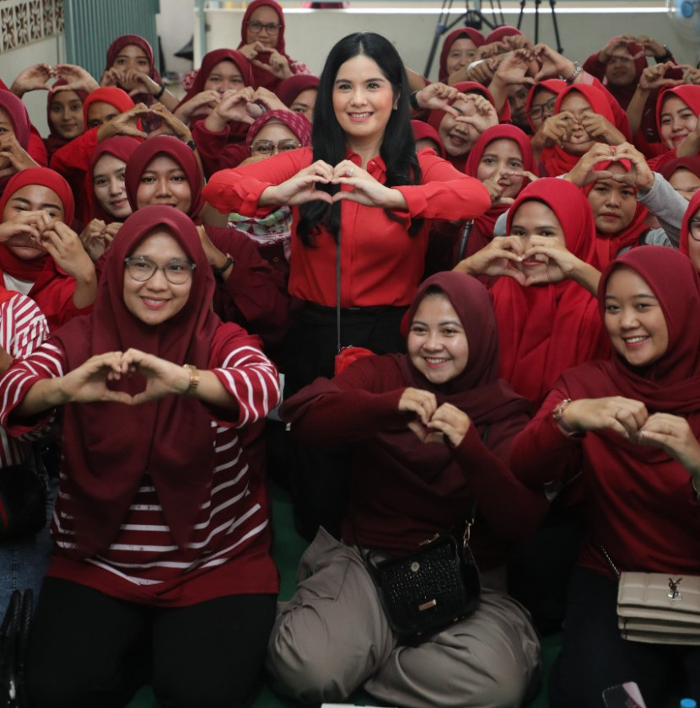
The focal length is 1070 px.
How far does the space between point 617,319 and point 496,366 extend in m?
0.37

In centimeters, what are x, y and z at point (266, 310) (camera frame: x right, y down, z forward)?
(-28, -14, 355)

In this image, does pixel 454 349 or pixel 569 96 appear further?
pixel 569 96

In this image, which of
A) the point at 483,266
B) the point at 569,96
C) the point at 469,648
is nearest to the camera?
the point at 469,648

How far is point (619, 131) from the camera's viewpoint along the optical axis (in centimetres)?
430

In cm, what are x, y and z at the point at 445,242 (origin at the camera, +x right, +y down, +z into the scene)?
(33, -38, 368)

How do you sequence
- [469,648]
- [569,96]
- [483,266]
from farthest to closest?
[569,96] > [483,266] > [469,648]

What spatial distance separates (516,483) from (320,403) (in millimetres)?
549

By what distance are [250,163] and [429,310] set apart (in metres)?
0.88

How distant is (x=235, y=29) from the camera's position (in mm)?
9344

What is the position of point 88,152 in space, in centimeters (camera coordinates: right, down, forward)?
(-118, -91, 481)

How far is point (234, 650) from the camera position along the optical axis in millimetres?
2713

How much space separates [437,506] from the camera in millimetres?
2859

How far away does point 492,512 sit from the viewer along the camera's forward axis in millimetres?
2646

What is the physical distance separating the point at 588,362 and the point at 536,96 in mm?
2415

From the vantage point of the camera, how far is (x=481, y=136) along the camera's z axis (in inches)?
164

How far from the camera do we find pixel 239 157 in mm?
4785

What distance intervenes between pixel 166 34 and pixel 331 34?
5.58 feet

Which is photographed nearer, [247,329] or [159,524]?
[159,524]

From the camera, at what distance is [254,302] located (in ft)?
11.6

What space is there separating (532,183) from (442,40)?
638 centimetres

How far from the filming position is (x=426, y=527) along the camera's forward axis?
288cm

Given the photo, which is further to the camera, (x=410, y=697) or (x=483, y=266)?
(x=483, y=266)
